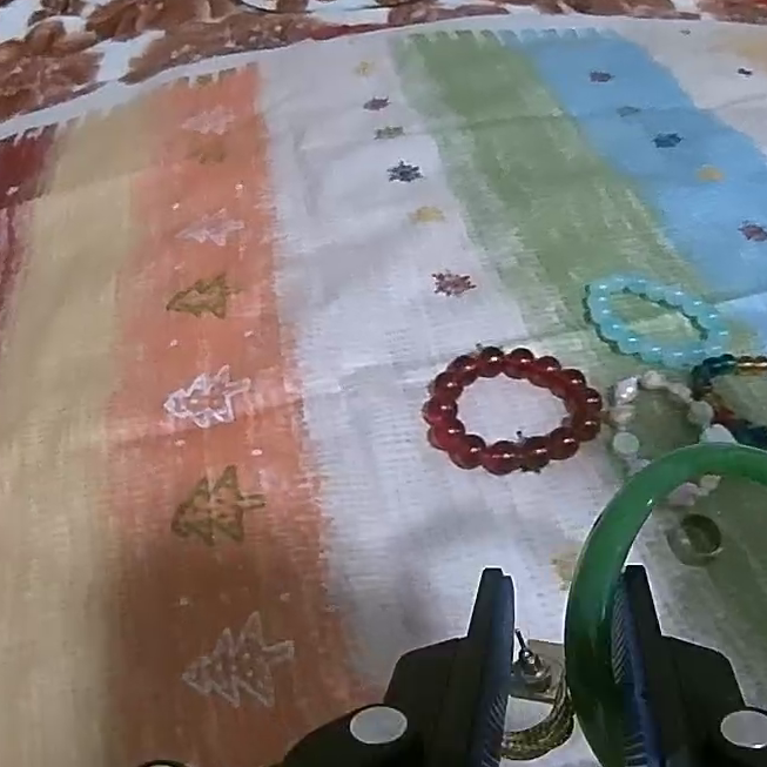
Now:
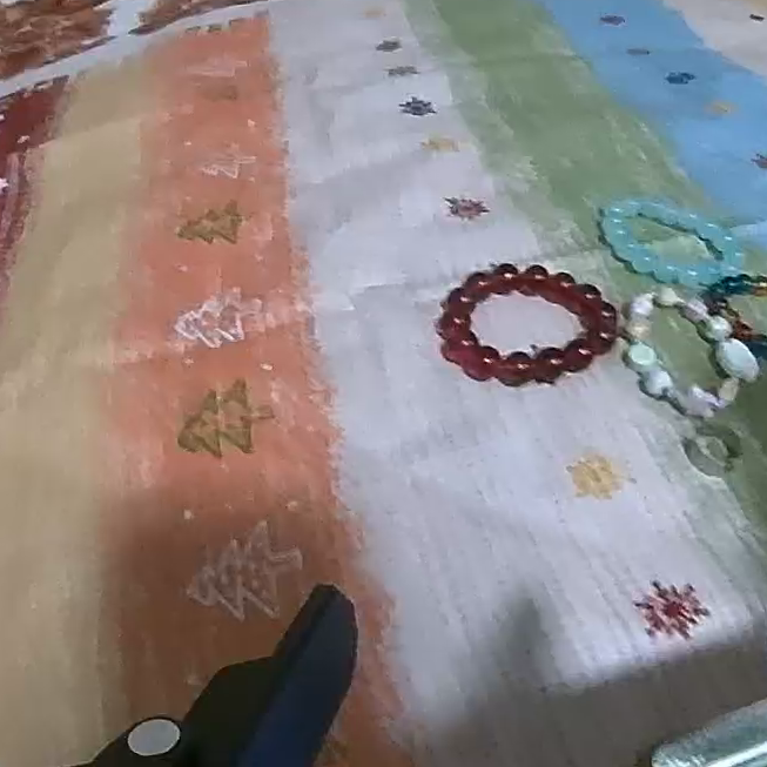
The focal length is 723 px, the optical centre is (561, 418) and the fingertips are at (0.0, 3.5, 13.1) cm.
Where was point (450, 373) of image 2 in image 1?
[437, 462]
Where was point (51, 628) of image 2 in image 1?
[52, 710]
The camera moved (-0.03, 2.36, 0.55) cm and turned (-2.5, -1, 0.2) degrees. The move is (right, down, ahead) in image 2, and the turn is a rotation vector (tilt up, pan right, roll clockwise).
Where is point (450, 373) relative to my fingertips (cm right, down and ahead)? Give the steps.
In image 1: (437, 462)
Lens distortion: small
Without the rotation = (437, 462) rotated by (2.5, 1, -0.2) degrees = (450, 431)
Parallax in y = 431 − 373 = 58 px
Pixels from centre = 431 − 418 = 13 px
Depth = (focal length × move down − pixels from centre × move ahead) ÷ parallax = (723 × 2.36 − 13 × 0.55) ÷ 58 = (1706.28 − 7.15) ÷ 58 = 1699.13 ÷ 58 = 29.3 cm
Right of the camera = (x − centre x) × depth ÷ focal length = (450 − 561) × 29.3 ÷ 723 = -4.5 cm
Down from the camera = (y − centre y) × depth ÷ focal length = (373 − 418) × 29.3 ÷ 723 = -1.8 cm
Offset = (right, down, depth) − fingertips = (-4.5, -1.8, 29.3) − (0.0, 3.5, 13.1) = (-4.5, -5.3, 16.2) cm
Would the fingertips close on that exact spot? no
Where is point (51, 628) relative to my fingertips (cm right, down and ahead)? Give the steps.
In image 1: (52, 710)
Lens distortion: too large to triangulate
Depth by eye ≈ 20.0 cm
Right of the camera ≈ -18.0 cm
Down from the camera ≈ 7.4 cm
Offset = (right, down, depth) − fingertips = (-18.0, 7.4, 20.0) − (0.0, 3.5, 13.1) = (-18.0, 3.9, 6.9) cm
Would the fingertips close on that exact spot? no
